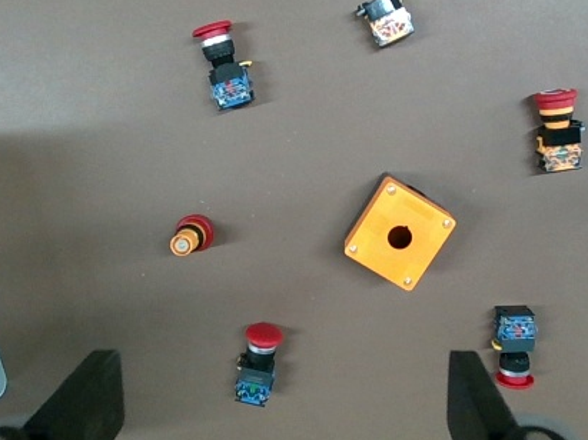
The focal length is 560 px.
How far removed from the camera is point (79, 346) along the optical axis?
62.0 cm

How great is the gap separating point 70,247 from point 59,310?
0.072 meters

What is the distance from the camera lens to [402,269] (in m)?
0.499

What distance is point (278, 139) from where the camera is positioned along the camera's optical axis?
0.545m

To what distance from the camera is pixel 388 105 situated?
526mm

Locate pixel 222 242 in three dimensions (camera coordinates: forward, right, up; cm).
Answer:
(57.6, -7.2, -2.2)

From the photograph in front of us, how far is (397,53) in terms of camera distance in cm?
51.4

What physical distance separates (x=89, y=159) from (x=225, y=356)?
249mm

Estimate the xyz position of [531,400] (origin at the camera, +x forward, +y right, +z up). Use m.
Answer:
(0.586, 0.253, -0.193)

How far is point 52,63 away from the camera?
0.550 meters

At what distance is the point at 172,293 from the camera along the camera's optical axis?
59.5 centimetres

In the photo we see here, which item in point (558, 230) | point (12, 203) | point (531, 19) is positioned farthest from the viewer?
point (12, 203)

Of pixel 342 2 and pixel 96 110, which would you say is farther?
pixel 96 110

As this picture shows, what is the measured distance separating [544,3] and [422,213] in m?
0.231

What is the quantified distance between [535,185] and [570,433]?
0.910ft

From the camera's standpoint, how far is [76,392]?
13.1 cm

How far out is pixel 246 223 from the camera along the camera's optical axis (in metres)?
0.569

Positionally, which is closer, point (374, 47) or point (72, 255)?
point (374, 47)

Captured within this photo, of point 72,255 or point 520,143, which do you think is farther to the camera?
point 72,255

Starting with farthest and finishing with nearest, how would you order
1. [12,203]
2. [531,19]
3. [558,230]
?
[12,203] → [558,230] → [531,19]

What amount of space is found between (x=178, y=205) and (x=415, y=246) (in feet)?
0.794

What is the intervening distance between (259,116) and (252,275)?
0.163 metres

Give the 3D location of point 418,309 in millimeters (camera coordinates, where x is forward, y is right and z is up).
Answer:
(573, 129, -92)
